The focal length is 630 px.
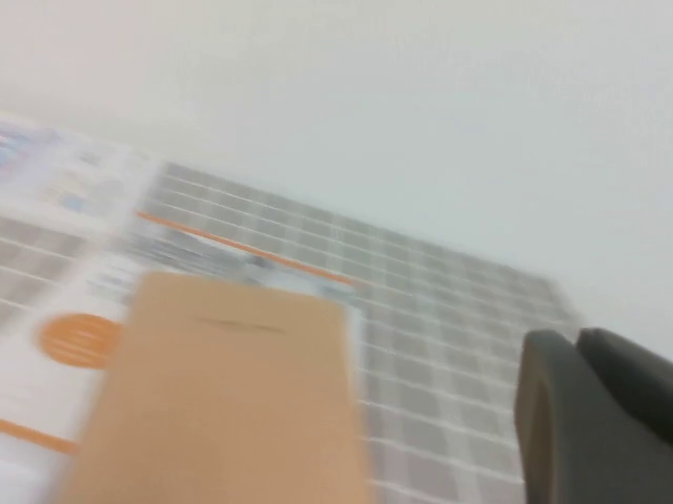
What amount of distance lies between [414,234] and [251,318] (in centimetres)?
36.5

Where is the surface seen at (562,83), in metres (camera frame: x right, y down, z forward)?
(0.232, -0.175, 0.636)

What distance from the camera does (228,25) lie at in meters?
0.640

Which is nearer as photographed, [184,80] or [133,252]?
[133,252]

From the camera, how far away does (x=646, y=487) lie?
0.068 m

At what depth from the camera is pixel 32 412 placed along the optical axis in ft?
1.044

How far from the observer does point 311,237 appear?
2.207 ft

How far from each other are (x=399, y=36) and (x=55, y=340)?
0.433 m

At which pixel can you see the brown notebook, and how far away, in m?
[221, 389], 0.341 m

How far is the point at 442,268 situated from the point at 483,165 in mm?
120

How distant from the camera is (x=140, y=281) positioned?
1.411 ft

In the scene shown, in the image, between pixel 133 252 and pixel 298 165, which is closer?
pixel 133 252

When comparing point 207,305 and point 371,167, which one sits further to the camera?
point 371,167

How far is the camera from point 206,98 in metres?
0.679

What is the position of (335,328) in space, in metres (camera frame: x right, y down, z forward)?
(0.005, 0.045, 0.415)

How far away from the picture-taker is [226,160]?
28.06 inches

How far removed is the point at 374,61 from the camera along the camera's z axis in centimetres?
64.3

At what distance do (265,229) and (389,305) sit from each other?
0.525 feet
